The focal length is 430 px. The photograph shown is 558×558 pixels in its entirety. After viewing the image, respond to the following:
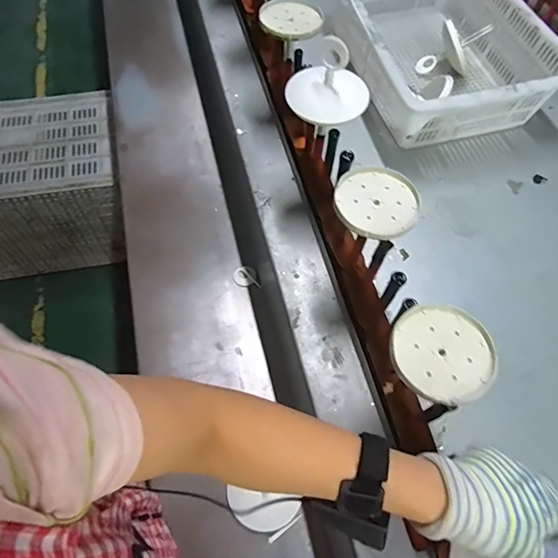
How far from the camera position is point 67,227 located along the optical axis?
1.44 m

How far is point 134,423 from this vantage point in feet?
0.86

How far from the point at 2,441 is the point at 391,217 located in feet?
1.58

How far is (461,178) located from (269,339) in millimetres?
488

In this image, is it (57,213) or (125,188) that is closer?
(125,188)

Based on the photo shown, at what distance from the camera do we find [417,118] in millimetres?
785

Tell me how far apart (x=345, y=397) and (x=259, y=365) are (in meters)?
0.23

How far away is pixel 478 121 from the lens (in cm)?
84.5

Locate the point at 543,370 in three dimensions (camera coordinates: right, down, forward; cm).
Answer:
(41.9, 14.5, 68.2)

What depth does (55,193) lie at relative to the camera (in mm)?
1301

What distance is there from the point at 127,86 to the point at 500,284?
1050mm

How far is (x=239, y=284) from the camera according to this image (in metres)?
0.91

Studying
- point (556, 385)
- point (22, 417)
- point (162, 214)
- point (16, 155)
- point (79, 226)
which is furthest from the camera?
point (79, 226)

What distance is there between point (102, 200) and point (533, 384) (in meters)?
1.25

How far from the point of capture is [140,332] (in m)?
0.84

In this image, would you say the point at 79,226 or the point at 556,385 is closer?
the point at 556,385

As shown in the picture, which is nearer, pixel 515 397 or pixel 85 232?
pixel 515 397

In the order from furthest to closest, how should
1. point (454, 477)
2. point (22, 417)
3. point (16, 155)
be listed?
point (16, 155) → point (454, 477) → point (22, 417)

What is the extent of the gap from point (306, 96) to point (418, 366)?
41.9cm

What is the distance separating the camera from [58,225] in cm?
142.0

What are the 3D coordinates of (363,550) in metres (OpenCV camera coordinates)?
(0.105, 0.337, 0.535)

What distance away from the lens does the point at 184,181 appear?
3.450 feet

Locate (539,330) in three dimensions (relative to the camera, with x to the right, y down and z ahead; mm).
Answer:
(429, 85, 711)
